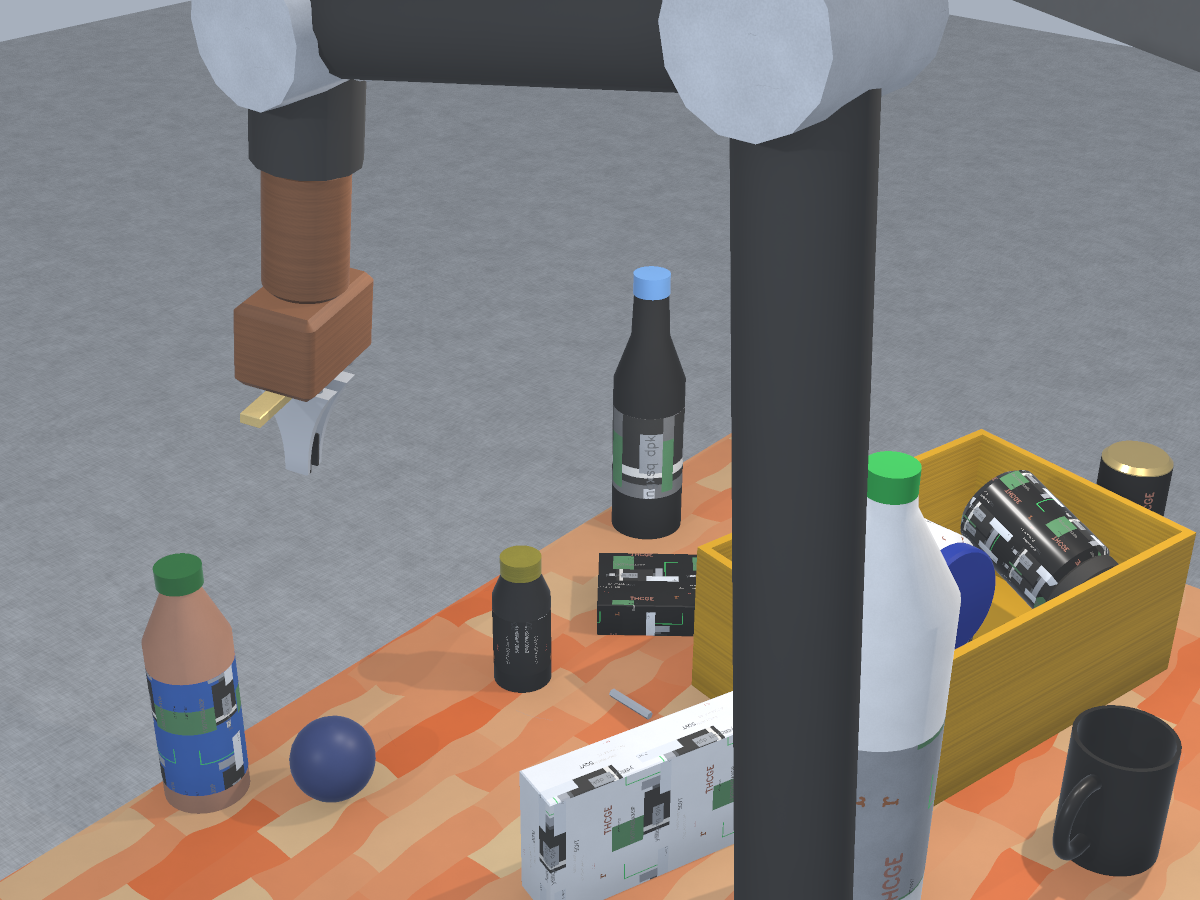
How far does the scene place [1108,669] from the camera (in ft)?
3.818

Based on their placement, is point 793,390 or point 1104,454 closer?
point 793,390

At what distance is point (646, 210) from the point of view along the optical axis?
4.047 m

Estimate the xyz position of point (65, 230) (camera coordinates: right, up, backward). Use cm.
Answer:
(-128.3, 52.7, -389.7)

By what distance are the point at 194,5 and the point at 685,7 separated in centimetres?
28.1

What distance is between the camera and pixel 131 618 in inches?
96.83

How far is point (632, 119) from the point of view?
471.9 centimetres

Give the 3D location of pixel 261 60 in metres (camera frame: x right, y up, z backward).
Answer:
(-0.150, 0.173, -0.720)

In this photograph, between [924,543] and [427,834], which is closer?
[924,543]

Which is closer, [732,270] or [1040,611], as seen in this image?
[732,270]

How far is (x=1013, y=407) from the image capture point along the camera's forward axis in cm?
310.4

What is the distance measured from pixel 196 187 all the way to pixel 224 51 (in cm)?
358.2

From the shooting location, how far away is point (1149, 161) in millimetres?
4414

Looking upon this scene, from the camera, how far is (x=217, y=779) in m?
1.064

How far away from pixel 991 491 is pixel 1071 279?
2634mm

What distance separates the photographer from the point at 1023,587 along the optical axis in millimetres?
1169

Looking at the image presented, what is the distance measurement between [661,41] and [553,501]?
222.1 centimetres
